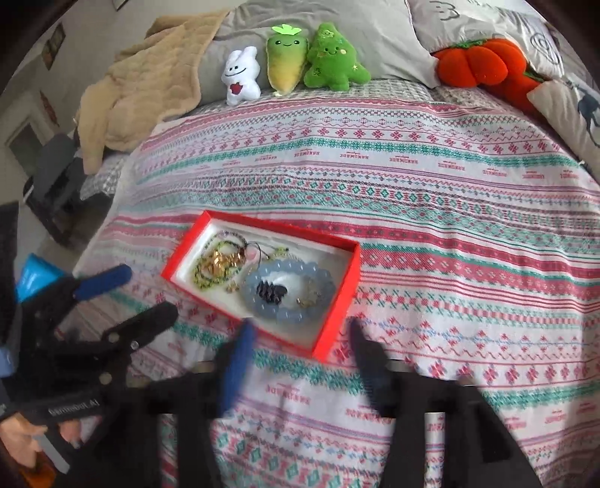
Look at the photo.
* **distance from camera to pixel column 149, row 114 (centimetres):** 59.3
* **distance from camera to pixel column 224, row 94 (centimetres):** 57.0
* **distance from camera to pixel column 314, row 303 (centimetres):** 17.4
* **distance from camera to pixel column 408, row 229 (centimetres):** 21.9
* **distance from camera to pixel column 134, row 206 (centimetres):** 40.2
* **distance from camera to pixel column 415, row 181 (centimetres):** 26.1
